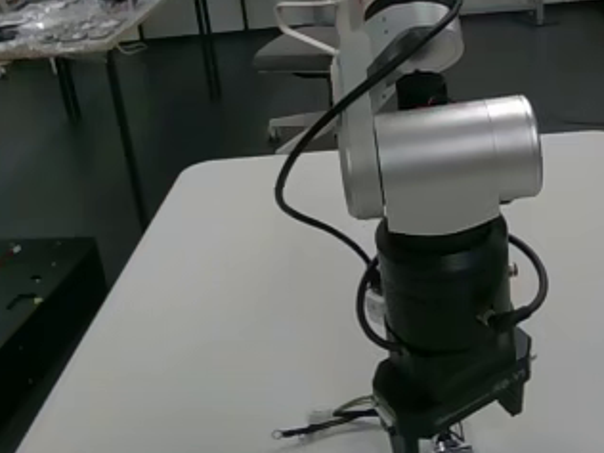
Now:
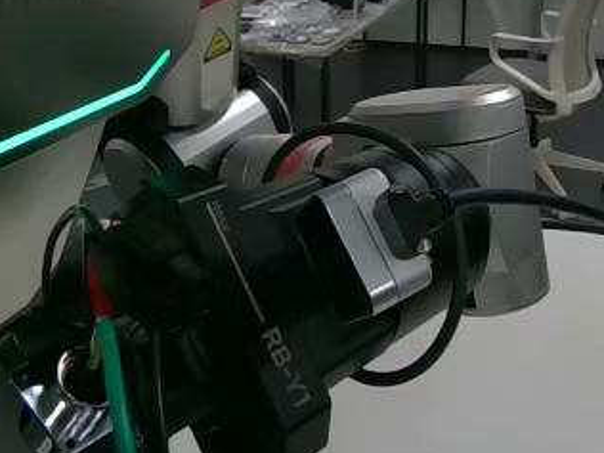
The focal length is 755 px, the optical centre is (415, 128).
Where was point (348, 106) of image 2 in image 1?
[139, 110]
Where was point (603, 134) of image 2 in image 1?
hidden
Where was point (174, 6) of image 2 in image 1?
out of view
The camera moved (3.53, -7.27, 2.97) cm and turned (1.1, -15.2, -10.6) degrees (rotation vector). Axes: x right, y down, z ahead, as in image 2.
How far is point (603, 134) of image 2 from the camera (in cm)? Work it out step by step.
In image 1: hidden, so can't triangulate
Depth ≈ 380.1 cm
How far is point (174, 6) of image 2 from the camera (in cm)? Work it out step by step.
In image 1: out of view, so can't triangulate
Depth ≈ 30.1 cm
